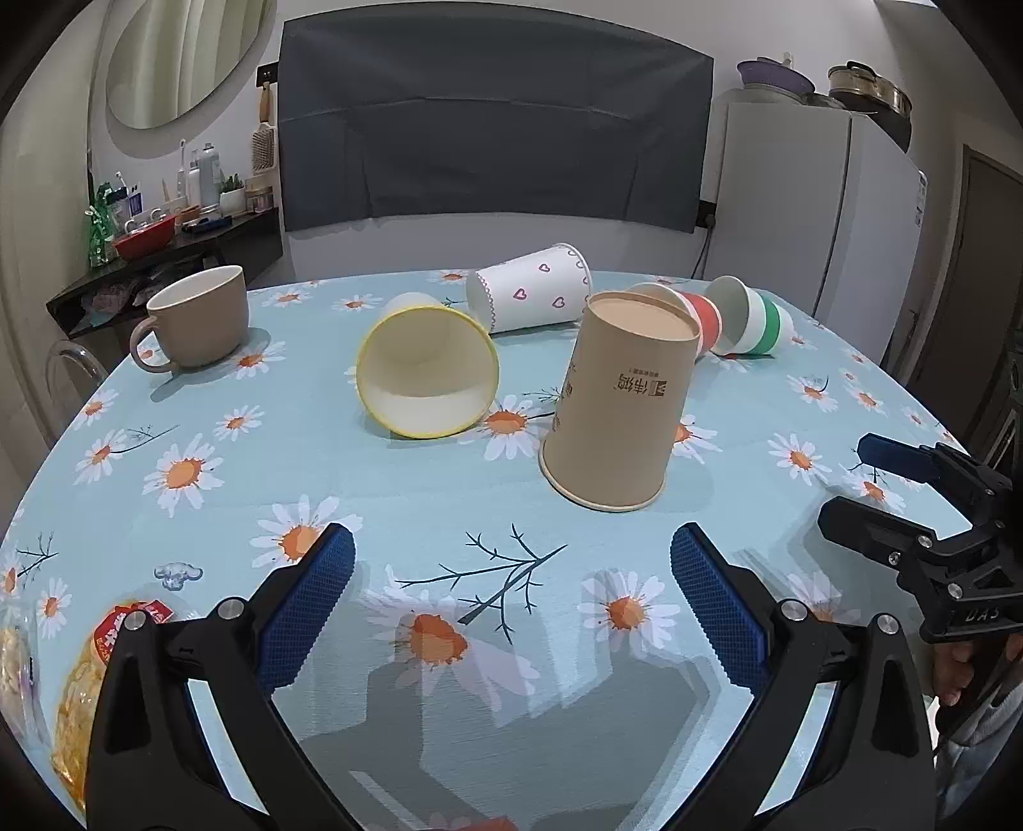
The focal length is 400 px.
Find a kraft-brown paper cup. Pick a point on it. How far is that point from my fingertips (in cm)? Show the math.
Where the fingertips would meet: pixel (509, 520), depth ≈ 13.1 cm
Kraft-brown paper cup: pixel (605, 451), depth ≈ 16.7 cm
Ahead = object depth - fingertip depth = 16.7 - 13.1 = 3.6 cm
Right of the fingertips ≈ 4.2 cm
Down from the fingertips ≈ -2.0 cm
Total distance = sqrt(ahead^2 + right^2 + down^2) = sqrt(3.6^2 + 4.2^2 + (-2.0)^2) = 5.9 cm
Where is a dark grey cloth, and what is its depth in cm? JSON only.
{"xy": [413, 108], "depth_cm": 69.6}
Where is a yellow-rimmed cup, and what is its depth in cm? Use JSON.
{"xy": [428, 371], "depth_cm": 23.0}
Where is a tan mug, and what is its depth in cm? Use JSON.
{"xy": [197, 318], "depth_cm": 23.1}
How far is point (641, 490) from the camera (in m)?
0.18
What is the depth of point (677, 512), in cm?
18.1
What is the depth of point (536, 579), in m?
0.15
